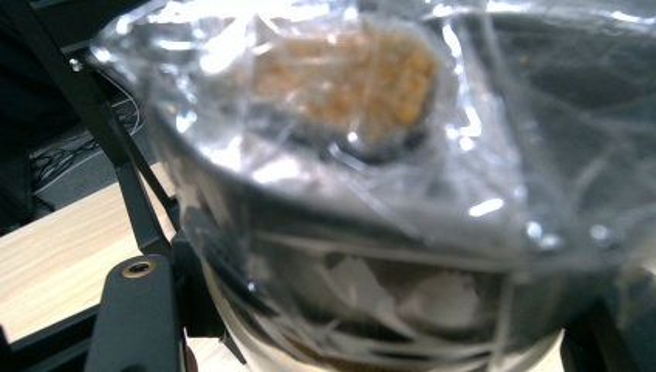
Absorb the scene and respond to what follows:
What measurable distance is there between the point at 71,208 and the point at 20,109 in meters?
1.883

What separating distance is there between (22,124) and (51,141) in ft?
0.494

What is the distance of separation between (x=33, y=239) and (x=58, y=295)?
0.108 m

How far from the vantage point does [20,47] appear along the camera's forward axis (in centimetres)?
159.8

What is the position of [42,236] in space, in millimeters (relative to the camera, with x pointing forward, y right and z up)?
(360, -309, -54)

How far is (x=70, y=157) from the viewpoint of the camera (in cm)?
182.2

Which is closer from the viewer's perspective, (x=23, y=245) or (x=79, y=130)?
(x=23, y=245)

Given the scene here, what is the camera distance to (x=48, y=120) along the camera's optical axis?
1.813 meters

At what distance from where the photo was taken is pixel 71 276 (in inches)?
12.15

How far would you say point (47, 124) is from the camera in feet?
5.970

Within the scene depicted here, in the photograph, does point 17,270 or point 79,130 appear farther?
point 79,130

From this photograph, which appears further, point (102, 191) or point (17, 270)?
point (102, 191)

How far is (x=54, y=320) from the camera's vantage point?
275 millimetres

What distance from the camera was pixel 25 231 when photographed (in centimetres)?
37.1

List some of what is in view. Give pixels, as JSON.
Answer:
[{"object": "foil-wrapped jar", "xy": [364, 203]}]

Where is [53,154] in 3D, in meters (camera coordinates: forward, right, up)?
(1.881, -1.552, 0.181)

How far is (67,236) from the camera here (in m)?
0.354

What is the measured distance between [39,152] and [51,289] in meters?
2.102
